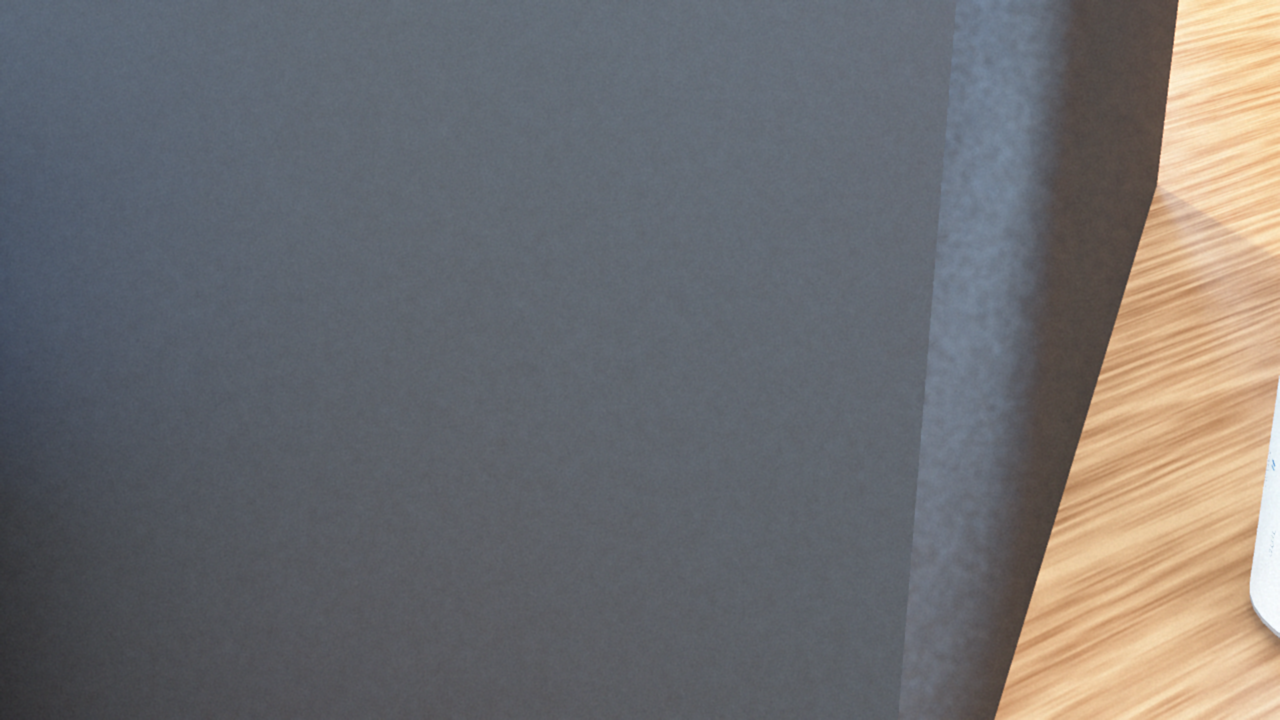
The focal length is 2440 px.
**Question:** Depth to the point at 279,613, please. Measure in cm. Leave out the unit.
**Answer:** 30.6

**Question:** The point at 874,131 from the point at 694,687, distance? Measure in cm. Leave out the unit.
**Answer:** 7.4

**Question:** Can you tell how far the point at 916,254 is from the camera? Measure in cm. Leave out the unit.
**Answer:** 26.4

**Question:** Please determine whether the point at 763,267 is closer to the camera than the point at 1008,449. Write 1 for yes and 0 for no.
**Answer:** 1

